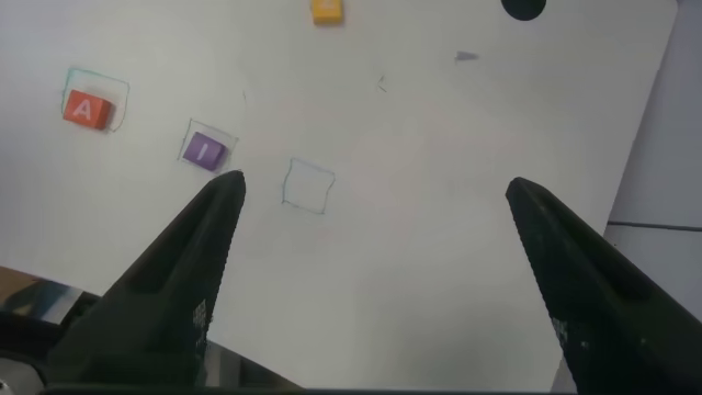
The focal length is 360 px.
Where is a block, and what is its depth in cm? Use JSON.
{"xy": [89, 109], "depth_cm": 33.9}
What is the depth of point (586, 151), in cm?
43.3
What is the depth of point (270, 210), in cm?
38.1
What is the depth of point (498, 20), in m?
0.413
